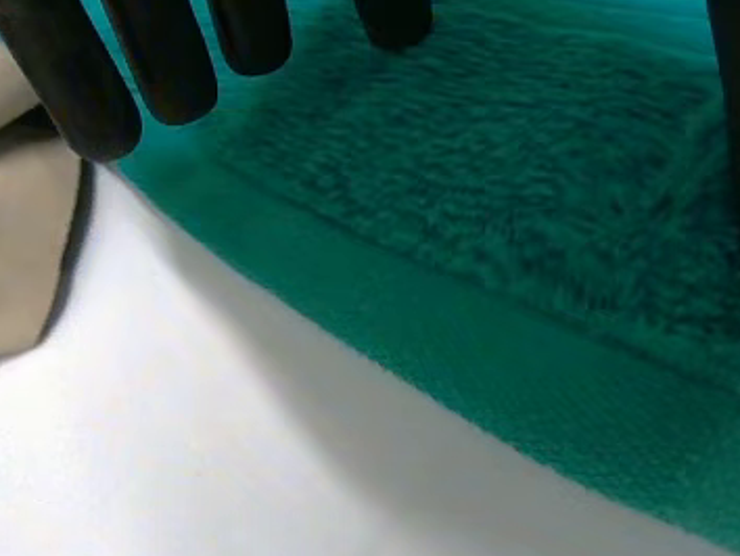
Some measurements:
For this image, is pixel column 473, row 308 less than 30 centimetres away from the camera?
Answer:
yes
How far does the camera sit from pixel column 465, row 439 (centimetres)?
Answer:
12.3 centimetres
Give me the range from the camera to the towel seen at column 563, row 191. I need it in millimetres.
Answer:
130 millimetres
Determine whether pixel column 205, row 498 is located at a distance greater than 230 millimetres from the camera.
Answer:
no
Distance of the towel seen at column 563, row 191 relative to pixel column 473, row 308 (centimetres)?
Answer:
2.3 centimetres
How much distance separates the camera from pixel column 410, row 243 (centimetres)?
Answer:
14.1 centimetres
